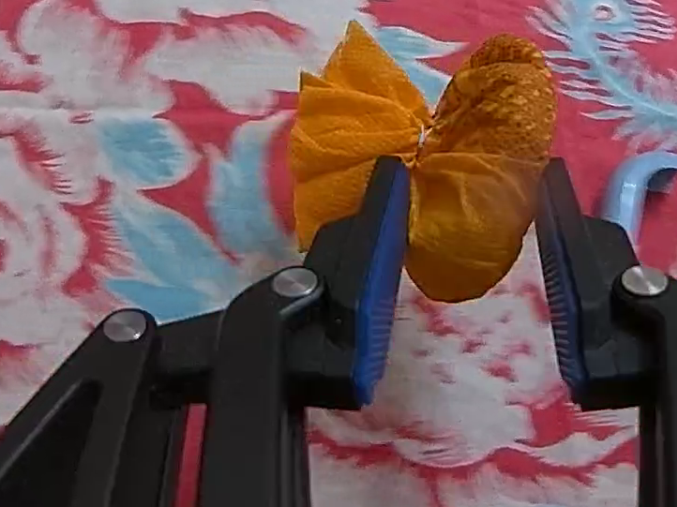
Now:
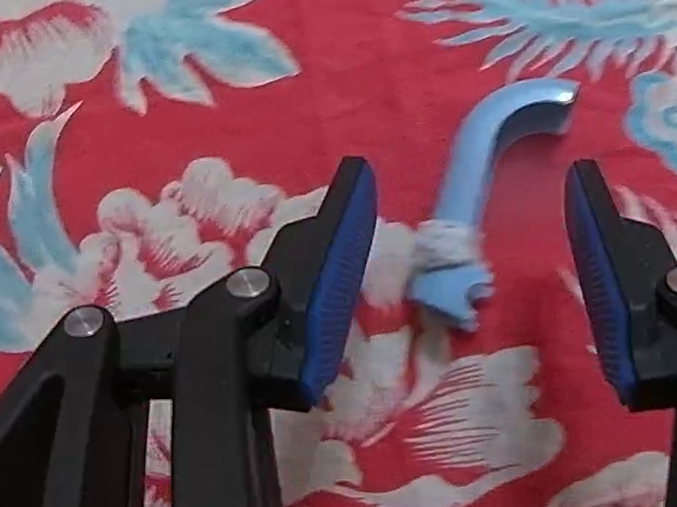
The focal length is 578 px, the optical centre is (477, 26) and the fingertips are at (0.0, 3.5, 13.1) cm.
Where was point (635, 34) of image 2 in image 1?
out of view
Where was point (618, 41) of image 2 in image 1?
out of view
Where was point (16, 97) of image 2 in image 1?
[217, 91]
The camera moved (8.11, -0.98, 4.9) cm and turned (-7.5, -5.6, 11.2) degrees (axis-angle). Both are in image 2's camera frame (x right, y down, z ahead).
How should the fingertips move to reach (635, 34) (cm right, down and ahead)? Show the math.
In image 1: out of view, so can't triangulate
Depth by eye ≈ 19.1 cm
Right of the camera = (x − centre x) × depth / focal length = (635 − 477) × 19.1 / 578 = 5.2 cm
Down from the camera = (y − centre y) × depth / focal length = (34 − 26) × 19.1 / 578 = 0.3 cm
From the fingertips = (right, down, depth) − fingertips = (5.2, 0.3, 19.1) − (0.0, 3.5, 13.1) = (5.2, -3.2, 6.0) cm
Would closing now pinch that exact spot? no
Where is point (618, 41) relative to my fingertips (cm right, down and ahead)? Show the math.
In image 1: out of view, so can't triangulate
Depth by eye ≈ 18.8 cm
Right of the camera = (x − centre x) × depth / focal length = (618 − 477) × 18.8 / 578 = 4.6 cm
Down from the camera = (y − centre y) × depth / focal length = (41 − 26) × 18.8 / 578 = 0.5 cm
From the fingertips = (right, down, depth) − fingertips = (4.6, 0.5, 18.8) − (0.0, 3.5, 13.1) = (4.6, -3.0, 5.7) cm
Would closing now pinch that exact spot? no
